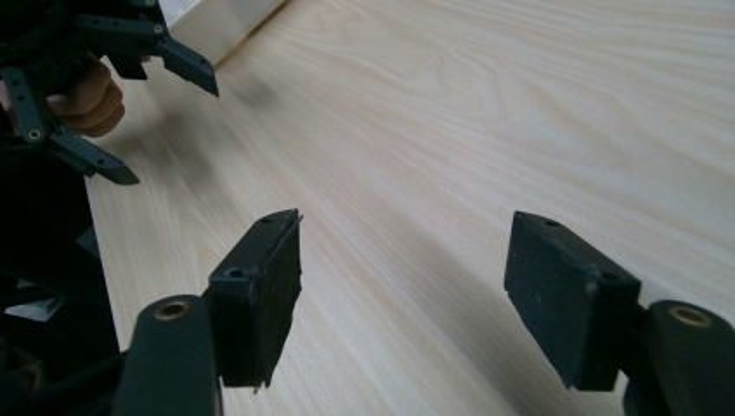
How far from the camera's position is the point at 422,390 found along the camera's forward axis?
0.456 ft

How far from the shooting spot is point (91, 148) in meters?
0.200

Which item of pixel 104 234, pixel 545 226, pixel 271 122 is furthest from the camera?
pixel 104 234

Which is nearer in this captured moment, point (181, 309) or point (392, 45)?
point (181, 309)

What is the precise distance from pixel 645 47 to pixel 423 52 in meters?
0.113

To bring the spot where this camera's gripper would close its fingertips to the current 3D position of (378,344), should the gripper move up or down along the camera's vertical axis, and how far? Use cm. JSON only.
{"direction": "down", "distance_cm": 4.9}

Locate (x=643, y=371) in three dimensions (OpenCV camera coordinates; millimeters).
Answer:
(46, 27, 62)

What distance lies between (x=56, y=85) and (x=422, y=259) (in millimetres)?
251

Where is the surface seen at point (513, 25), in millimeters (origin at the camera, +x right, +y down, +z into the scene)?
(83, -103, 212)

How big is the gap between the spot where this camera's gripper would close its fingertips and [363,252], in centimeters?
7.0

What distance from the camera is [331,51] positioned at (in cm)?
27.9

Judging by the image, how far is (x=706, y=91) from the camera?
14.9 cm

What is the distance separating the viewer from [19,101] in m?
0.199

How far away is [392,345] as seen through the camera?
0.152 metres

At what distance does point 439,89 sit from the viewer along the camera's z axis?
211mm

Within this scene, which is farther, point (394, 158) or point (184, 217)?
point (184, 217)

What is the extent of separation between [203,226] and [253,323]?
19.1cm

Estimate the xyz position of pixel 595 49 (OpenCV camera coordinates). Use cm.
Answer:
(11.0, -7.7, 18.1)

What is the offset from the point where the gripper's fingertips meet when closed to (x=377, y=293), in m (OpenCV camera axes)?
(-0.004, 0.031, 0.054)

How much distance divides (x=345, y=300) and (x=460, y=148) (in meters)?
0.092

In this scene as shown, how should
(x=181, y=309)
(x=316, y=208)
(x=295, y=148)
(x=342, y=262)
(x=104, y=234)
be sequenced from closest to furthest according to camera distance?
(x=181, y=309) → (x=342, y=262) → (x=316, y=208) → (x=295, y=148) → (x=104, y=234)

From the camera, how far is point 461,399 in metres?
0.132

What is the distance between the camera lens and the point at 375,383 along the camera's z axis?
0.147 m

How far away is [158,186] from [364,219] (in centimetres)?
18.8

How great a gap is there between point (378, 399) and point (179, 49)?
22.7 centimetres

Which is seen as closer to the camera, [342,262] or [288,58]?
[342,262]

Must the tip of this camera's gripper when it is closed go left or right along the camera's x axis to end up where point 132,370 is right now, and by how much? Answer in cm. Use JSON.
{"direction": "left", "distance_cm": 4.2}
